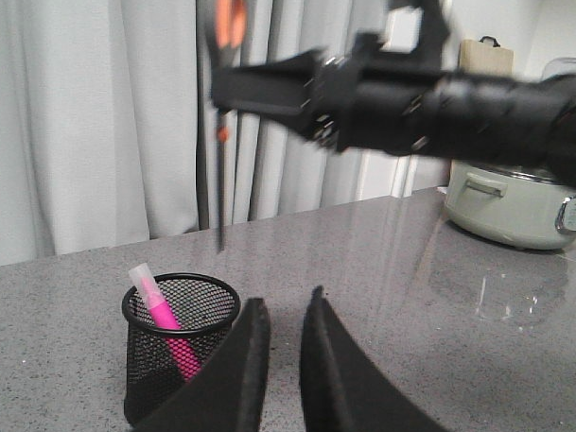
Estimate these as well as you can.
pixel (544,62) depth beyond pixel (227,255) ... 0.69 m
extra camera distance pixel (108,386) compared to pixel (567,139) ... 0.15 m
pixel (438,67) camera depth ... 0.27 m
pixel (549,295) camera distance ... 0.70 m
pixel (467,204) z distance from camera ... 0.87 m
